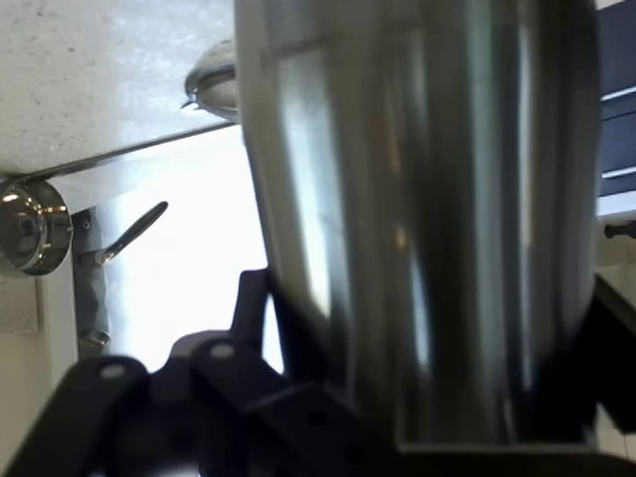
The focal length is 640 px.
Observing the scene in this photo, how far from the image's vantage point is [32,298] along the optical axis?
651 mm

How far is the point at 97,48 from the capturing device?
0.792ft

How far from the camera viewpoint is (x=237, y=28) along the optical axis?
0.144 meters

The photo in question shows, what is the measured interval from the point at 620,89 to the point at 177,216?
89.5 centimetres

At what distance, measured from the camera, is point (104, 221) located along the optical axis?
75.3 cm

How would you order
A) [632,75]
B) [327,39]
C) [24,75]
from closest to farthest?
[327,39]
[24,75]
[632,75]

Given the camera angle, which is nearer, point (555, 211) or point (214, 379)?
point (214, 379)

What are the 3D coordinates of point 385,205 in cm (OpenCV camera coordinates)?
(1.3, -0.7, 12.9)

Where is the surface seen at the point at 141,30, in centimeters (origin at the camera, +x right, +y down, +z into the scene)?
(-6.5, -7.6, 23.1)

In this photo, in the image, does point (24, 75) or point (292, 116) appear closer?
point (292, 116)

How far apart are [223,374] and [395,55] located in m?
0.068

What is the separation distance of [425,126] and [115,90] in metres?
0.202

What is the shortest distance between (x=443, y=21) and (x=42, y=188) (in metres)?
0.364

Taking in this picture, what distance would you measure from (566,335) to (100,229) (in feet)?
2.268

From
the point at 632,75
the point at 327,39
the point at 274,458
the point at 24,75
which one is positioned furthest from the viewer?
the point at 632,75

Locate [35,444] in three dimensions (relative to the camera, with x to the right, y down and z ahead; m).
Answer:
(-0.040, 0.029, 0.091)

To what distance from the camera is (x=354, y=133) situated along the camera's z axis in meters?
0.128

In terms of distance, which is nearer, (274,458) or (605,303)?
(274,458)

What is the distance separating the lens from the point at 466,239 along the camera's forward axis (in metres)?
0.129

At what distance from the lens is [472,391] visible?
0.133 m

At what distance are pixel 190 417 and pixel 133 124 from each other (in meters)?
0.253

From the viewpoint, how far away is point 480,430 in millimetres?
135

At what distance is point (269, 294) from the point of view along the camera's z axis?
142mm
